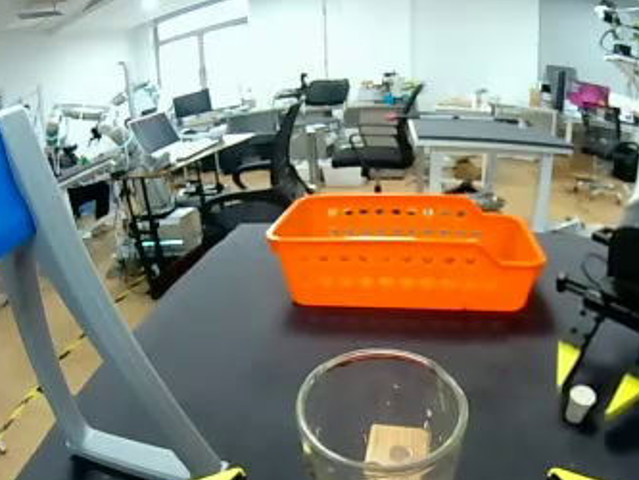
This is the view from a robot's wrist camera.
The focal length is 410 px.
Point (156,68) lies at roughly 5725 millimeters from the camera.
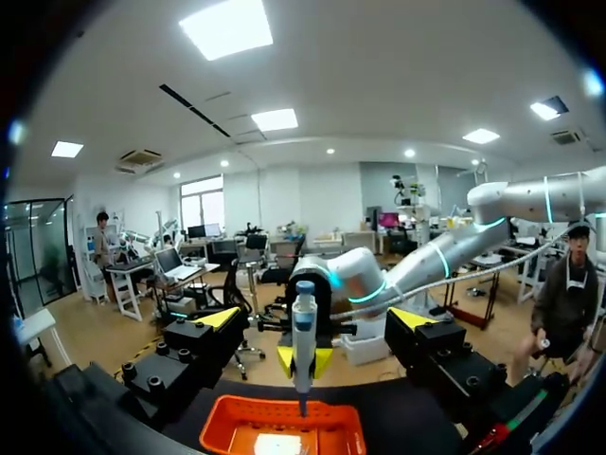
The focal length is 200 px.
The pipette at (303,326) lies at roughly 177 millimeters from the camera.
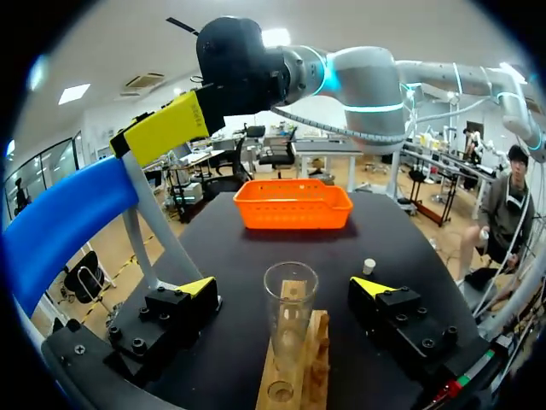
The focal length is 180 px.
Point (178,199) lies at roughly 2275 millimeters from the camera.
